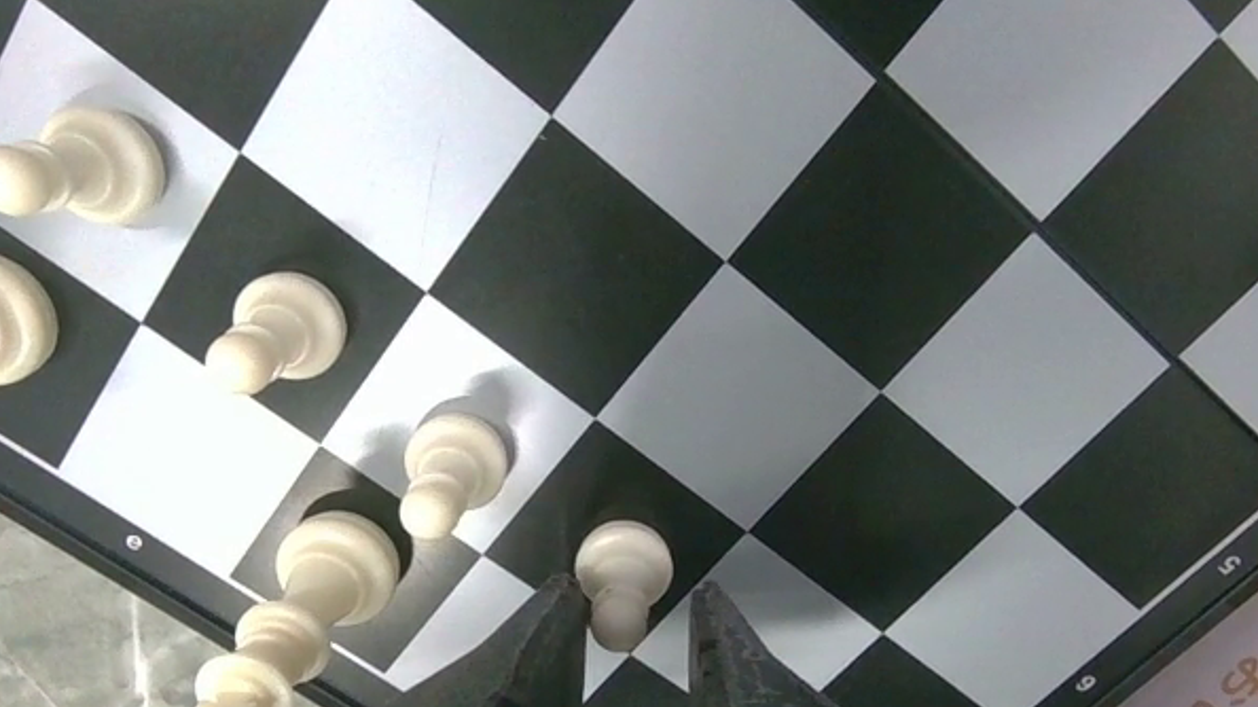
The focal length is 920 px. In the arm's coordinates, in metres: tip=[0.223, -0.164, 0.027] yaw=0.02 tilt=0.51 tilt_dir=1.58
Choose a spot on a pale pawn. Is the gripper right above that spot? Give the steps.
Pale pawn: pixel (85, 168)
Spot straight below the gripper: (635, 598)
Gap right in the picture ≈ -0.073 m
Gap up in the picture ≈ 0.066 m
Picture right, in the arm's axes = (cos(yaw), sin(yaw)) = (cos(0.02), sin(0.02)) = (1.000, 0.020)
Picture up, in the arm's axes = (-sin(yaw), cos(yaw)) = (-0.020, 1.000)
Move = gap right × picture right + gap up × picture up = -0.073 × (1.000, 0.020) + 0.066 × (-0.020, 1.000) = (-0.074, 0.065) m
Target = tip + move = (0.223, -0.164) + (-0.074, 0.065) = (0.149, -0.099) m
Distance to move = √((-0.074)² + 0.065²) = 0.098 m
Lined up (within 0.02 m)? 0.098 ≥ 0.02, so no
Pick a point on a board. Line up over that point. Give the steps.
Board: pixel (971, 288)
Spot straight below the gripper: (635, 598)
Gap right in the picture ≈ 0.049 m
Gap up in the picture ≈ 0.050 m
Picture right, in the arm's axes = (cos(yaw), sin(yaw)) = (cos(0.02), sin(0.02)) = (1.000, 0.020)
Picture up, in the arm's axes = (-sin(yaw), cos(yaw)) = (-0.020, 1.000)
Move = gap right × picture right + gap up × picture up = 0.049 × (1.000, 0.020) + 0.050 × (-0.020, 1.000) = (0.048, 0.051) m
Target = tip + move = (0.223, -0.164) + (0.048, 0.051) = (0.271, -0.113) m
Distance to move = √(0.048² + 0.051²) = 0.070 m
Lined up before the move (within 0.02 m)? 0.070 ≥ 0.02, so no
